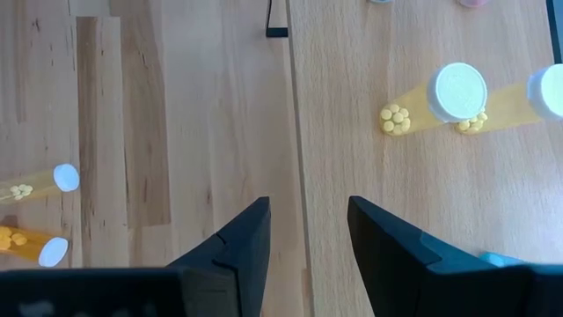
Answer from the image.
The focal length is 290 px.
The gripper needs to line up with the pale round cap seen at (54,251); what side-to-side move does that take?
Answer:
left 230 mm
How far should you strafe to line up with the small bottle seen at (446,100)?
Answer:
right 60 mm
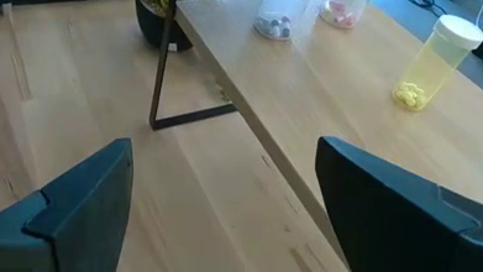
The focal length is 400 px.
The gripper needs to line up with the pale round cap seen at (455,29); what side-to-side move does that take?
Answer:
right 141 mm
